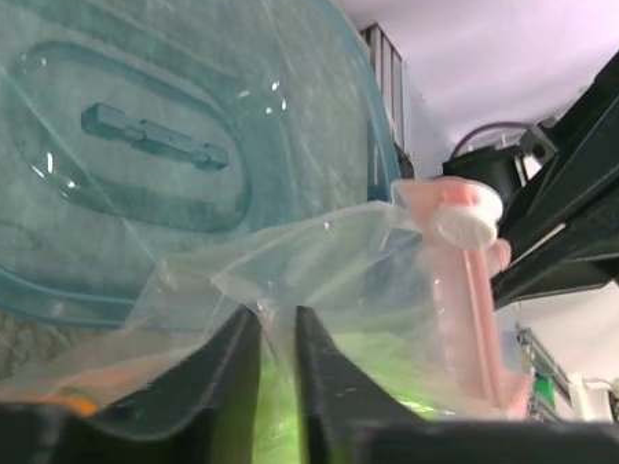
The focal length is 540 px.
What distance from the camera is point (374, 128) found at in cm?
65.3

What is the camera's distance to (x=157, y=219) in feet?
1.050

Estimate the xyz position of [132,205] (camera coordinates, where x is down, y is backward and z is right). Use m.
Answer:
(-0.015, -0.307, -0.101)

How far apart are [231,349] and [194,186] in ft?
0.857

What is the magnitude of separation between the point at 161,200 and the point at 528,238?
8.66 inches

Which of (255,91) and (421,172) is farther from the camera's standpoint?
(421,172)

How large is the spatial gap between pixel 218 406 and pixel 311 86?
0.490 m

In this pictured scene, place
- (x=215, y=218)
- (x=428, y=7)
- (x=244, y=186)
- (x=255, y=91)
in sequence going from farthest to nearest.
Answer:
(x=428, y=7) → (x=255, y=91) → (x=244, y=186) → (x=215, y=218)

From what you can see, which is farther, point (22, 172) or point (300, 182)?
point (300, 182)

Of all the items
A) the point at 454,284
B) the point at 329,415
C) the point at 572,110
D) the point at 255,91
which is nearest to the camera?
the point at 329,415

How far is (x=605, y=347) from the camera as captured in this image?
4.262 feet

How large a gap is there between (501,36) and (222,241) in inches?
22.84

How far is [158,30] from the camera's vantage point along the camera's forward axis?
14.47 inches

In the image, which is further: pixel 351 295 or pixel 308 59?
pixel 308 59

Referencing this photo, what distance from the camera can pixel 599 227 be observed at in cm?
17.0

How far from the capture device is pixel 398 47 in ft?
2.570

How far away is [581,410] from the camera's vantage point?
3.547ft

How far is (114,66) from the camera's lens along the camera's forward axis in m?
0.324

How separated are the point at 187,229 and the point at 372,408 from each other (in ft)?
0.903

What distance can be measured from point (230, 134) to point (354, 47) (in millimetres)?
131

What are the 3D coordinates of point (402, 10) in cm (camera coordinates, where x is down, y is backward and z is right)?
(-29.5, -72.9, 12.4)

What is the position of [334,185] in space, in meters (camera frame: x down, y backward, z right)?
(-0.045, -0.524, 0.024)

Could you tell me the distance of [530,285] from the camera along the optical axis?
7.08 inches
